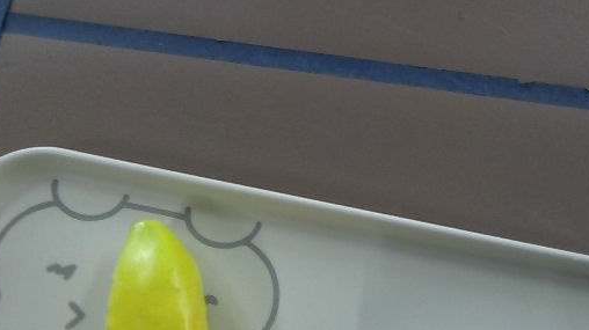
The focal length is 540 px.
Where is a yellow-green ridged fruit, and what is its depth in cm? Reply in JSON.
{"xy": [155, 320], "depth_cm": 17.5}
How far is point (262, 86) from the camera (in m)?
0.232
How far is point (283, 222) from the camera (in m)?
0.217
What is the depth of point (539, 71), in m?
0.245
